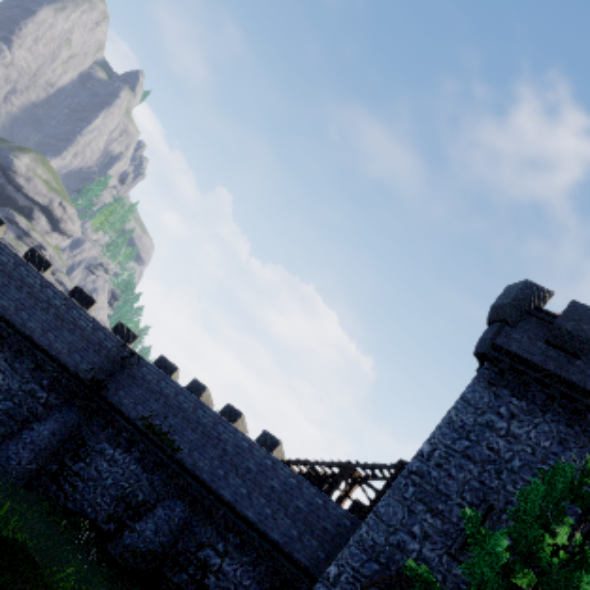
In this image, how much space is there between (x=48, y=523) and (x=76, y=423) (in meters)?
8.34

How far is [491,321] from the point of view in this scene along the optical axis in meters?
21.4

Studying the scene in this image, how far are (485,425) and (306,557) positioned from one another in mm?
8560

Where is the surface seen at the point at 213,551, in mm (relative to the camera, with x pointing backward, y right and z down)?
(-24103, -3120, 10359)

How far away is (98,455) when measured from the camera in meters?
29.3

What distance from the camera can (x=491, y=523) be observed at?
17017mm

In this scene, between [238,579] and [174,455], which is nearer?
[238,579]

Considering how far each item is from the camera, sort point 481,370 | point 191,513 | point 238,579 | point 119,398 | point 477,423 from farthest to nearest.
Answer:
point 119,398 → point 191,513 → point 238,579 → point 481,370 → point 477,423

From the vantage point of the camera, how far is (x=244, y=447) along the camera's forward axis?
26026 millimetres

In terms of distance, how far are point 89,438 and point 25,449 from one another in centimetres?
257

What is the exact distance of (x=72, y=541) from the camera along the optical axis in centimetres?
2252

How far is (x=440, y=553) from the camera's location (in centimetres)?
1719

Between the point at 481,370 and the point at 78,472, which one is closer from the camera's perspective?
the point at 481,370

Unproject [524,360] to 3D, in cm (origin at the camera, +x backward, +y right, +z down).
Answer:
(-1958, 794, 229)

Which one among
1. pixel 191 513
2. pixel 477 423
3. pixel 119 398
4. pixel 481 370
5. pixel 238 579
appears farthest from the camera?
pixel 119 398

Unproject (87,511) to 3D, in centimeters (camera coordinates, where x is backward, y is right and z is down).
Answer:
(-2760, -878, 966)

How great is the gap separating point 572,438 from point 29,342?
25.0 metres

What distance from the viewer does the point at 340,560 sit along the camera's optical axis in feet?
60.1

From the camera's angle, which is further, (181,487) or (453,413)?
(181,487)

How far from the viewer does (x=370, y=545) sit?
59.7ft

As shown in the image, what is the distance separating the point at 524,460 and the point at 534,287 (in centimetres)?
654

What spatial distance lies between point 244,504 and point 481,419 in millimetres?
10580

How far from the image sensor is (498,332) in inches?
812
